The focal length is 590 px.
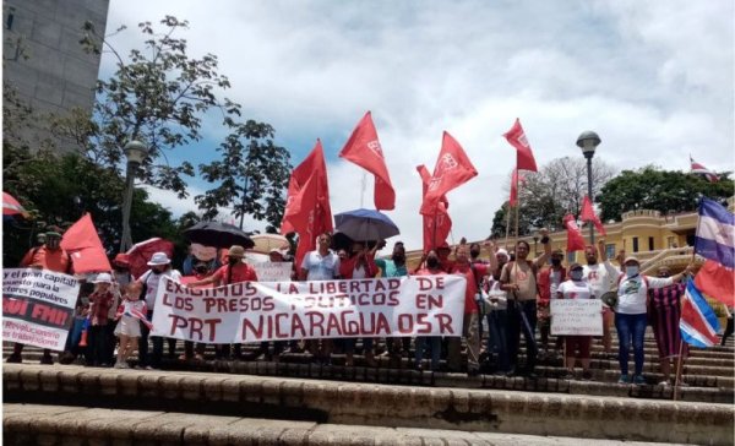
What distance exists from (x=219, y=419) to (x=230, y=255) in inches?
106

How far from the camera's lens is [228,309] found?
736 cm

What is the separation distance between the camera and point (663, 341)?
291 inches

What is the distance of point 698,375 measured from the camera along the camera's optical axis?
8.23 m

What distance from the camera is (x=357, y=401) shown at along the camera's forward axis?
5.47 metres

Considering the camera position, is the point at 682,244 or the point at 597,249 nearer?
the point at 597,249

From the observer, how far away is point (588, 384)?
22.3 ft

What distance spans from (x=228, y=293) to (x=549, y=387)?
158 inches

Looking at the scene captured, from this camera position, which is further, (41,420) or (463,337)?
(463,337)

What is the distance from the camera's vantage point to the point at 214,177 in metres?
20.3

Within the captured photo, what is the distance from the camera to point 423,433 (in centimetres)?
511

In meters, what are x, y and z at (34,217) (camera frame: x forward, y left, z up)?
(19.80, 11.12, 0.18)

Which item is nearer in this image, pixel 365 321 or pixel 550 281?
pixel 365 321

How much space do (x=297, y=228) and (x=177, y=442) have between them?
440 cm

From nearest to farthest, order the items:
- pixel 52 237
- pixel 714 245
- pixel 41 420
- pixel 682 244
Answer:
pixel 41 420 → pixel 714 245 → pixel 52 237 → pixel 682 244

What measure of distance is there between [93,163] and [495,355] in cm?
1714

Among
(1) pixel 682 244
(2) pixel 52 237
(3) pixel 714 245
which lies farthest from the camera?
(1) pixel 682 244

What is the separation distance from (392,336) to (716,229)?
3980 mm

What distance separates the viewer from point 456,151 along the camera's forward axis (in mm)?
8781

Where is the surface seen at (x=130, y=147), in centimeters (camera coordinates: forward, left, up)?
(1299, 520, 165)

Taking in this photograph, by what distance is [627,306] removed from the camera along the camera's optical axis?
7.47 meters

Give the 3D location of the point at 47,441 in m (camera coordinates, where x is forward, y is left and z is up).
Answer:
(4.92, 2.66, -1.82)

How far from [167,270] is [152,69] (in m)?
13.5
